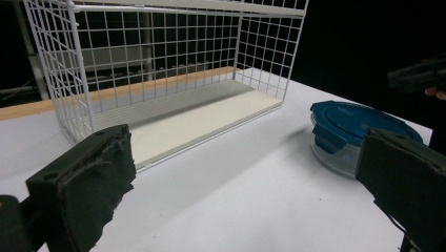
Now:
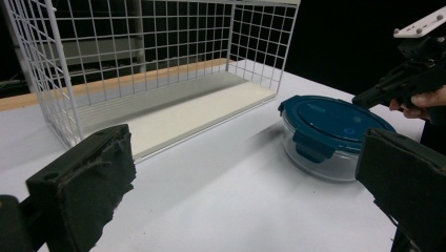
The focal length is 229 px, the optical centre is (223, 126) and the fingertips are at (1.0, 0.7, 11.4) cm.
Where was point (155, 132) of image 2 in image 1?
[164, 139]
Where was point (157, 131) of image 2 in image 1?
[166, 138]
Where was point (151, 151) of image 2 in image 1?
[160, 157]
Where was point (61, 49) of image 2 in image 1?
[81, 59]
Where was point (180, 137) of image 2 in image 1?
[189, 143]
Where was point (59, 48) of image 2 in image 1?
[79, 58]
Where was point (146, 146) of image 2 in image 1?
[156, 152]
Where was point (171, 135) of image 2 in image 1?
[180, 142]
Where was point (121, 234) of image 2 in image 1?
[132, 237]
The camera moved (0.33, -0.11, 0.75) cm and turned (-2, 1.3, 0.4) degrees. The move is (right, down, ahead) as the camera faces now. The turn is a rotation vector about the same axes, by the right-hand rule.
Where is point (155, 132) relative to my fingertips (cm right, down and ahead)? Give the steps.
Match in image 1: (164, 139)
Lens distortion: small
With the camera's turn undone = (164, 139) rotated by (2, -1.3, -0.4) degrees = (159, 131)
Parallax in x = 159 - 155 = 4 px, too small to triangulate
Depth ≈ 32.8 cm
Right of the camera = (x - centre x) · depth / focal length = (155 - 223) · 32.8 / 229 = -9.7 cm
Down from the camera = (y - centre y) · depth / focal length = (132 - 126) · 32.8 / 229 = 0.9 cm
Offset = (right, down, depth) - fingertips = (-9.7, 0.9, 32.8) - (1.0, 0.7, 11.4) = (-10.7, 0.2, 21.4) cm
Would closing now pinch that exact spot? no
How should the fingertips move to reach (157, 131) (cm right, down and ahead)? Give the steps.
Match in image 1: (166, 138)
Lens distortion: small
With the camera's turn undone = (166, 138) rotated by (2, -1.3, -0.4) degrees = (161, 130)
Parallax in x = 161 - 157 = 4 px, too small to triangulate
Depth ≈ 33.2 cm
Right of the camera = (x - centre x) · depth / focal length = (157 - 223) · 33.2 / 229 = -9.6 cm
Down from the camera = (y - centre y) · depth / focal length = (131 - 126) · 33.2 / 229 = 0.7 cm
Offset = (right, down, depth) - fingertips = (-9.6, 0.7, 33.2) - (1.0, 0.7, 11.4) = (-10.6, 0.0, 21.8) cm
Would closing now pinch that exact spot? no
